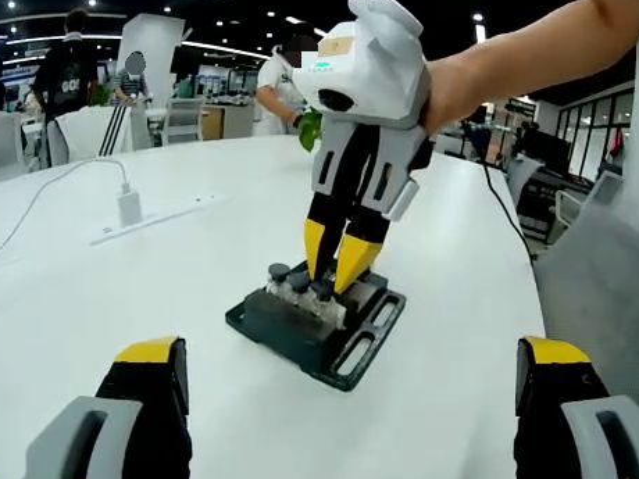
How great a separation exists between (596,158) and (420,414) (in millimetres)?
5647

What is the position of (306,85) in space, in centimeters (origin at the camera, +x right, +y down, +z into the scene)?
(-0.9, -9.2, 15.9)

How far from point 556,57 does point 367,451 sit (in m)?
0.341

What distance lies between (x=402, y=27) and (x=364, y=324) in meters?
0.254

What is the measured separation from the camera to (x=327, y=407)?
19.8cm

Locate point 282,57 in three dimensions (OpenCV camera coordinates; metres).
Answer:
(-0.233, -1.033, 1.443)

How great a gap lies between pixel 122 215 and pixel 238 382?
33.3 centimetres

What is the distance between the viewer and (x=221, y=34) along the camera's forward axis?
193.77 inches

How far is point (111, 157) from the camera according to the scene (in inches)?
31.62

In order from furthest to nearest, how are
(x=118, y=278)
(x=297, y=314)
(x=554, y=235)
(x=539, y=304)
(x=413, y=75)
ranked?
(x=554, y=235), (x=539, y=304), (x=118, y=278), (x=297, y=314), (x=413, y=75)

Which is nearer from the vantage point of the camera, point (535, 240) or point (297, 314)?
point (297, 314)

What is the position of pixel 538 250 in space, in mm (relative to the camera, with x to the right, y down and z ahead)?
(2071, 148, 2235)

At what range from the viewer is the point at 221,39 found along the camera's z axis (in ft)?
16.487

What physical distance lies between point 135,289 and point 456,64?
0.381 m

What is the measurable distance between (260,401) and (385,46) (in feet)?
0.822

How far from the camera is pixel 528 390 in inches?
2.56

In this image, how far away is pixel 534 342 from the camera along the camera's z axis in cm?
8.2

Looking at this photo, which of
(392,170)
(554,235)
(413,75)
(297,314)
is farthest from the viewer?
(554,235)

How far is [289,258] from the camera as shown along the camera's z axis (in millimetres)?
395

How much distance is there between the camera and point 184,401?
0.081 metres

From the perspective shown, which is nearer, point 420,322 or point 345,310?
point 345,310

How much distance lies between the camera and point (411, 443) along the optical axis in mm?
168

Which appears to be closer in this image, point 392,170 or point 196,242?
point 392,170
